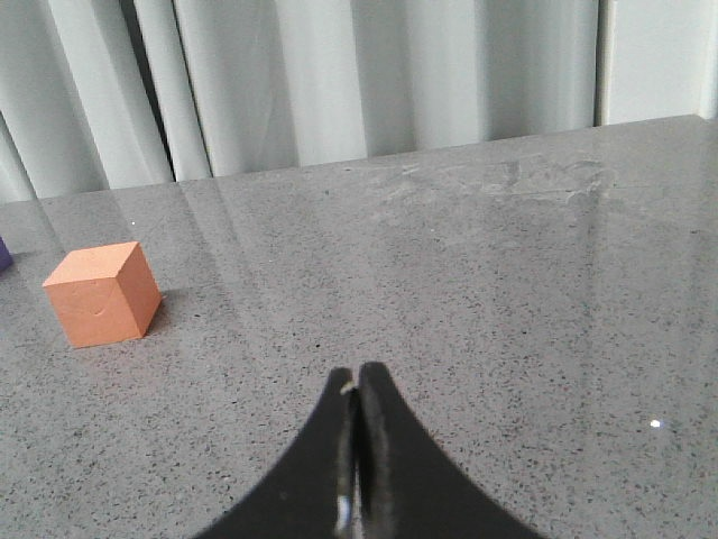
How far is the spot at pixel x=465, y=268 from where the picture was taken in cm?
47.4 centimeters or so.
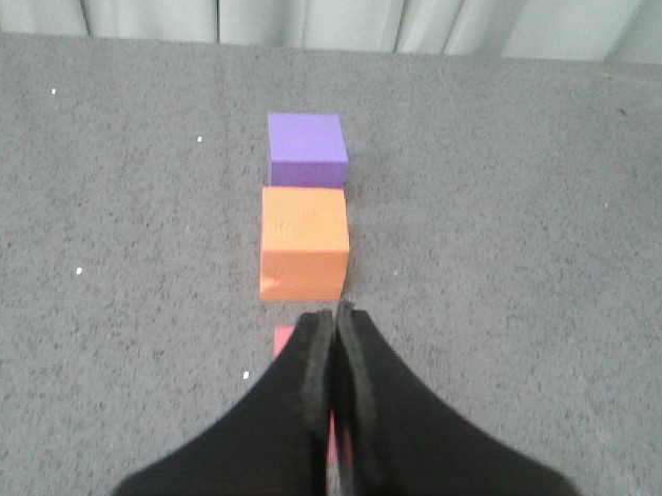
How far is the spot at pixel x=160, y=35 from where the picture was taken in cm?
59.5 centimeters or so.
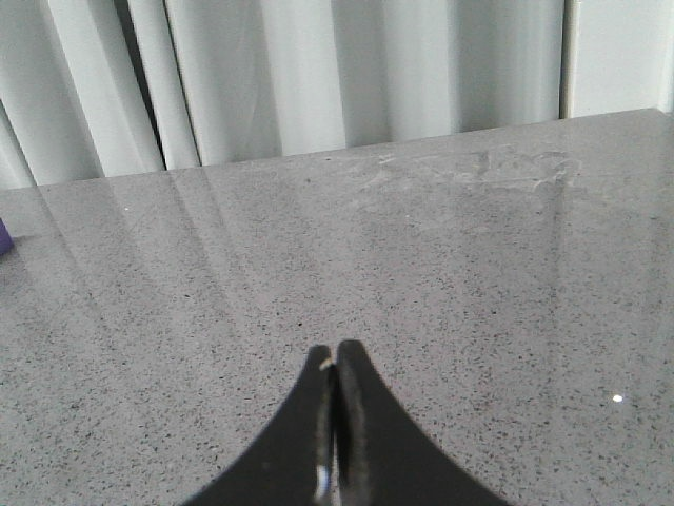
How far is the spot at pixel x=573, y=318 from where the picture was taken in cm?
36.9 centimeters or so.
